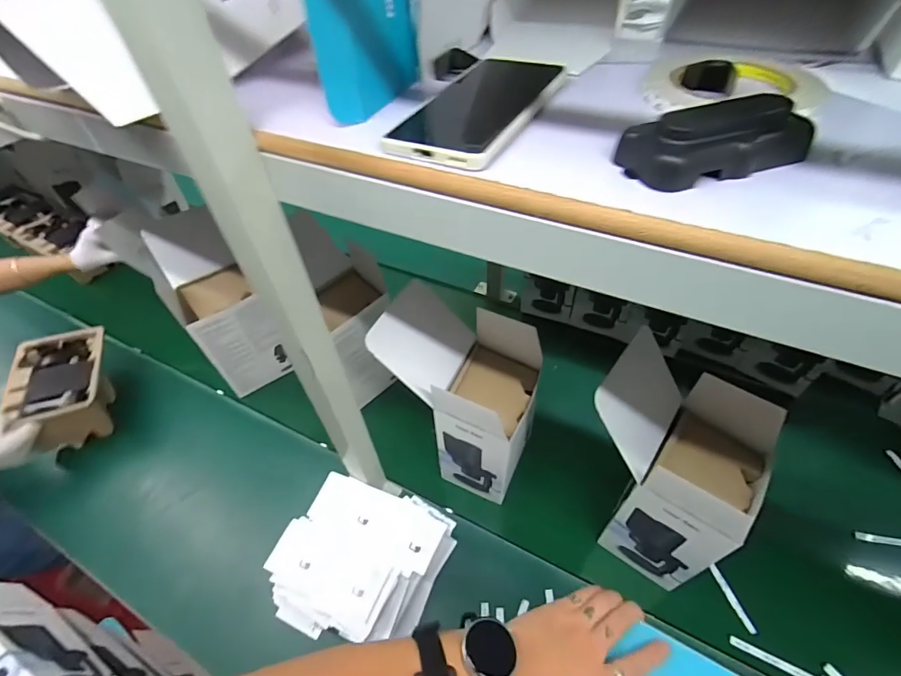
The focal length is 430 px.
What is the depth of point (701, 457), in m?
0.50
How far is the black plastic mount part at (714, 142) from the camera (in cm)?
24.2
